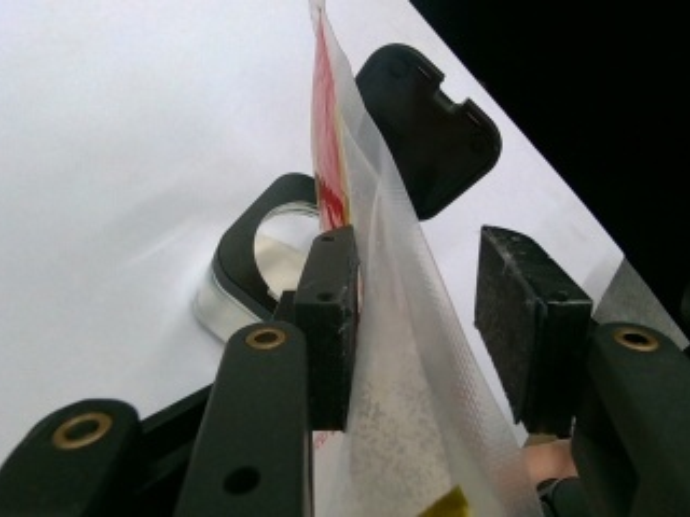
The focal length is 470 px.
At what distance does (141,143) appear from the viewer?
11.81 inches

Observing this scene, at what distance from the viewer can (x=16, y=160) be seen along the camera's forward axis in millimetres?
267

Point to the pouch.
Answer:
(402,356)

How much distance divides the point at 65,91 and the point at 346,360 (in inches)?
11.60

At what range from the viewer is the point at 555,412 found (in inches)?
3.17

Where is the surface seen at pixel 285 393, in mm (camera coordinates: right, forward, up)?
(-8, 62, -18)

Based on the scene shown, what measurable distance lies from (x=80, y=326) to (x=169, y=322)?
0.043 metres

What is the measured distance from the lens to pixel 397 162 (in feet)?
0.720

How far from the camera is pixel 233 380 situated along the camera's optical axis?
0.213 feet

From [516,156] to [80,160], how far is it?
0.363 m

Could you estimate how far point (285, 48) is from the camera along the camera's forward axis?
0.377 metres

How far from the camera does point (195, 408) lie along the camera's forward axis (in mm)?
73

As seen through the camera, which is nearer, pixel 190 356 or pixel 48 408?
pixel 48 408

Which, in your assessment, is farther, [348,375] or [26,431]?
[26,431]

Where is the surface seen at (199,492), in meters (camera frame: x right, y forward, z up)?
(-0.015, 0.048, -0.024)

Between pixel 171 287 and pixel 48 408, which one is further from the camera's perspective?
pixel 171 287

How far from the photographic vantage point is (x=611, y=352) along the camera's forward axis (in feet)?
0.222

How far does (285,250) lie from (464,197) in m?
0.172
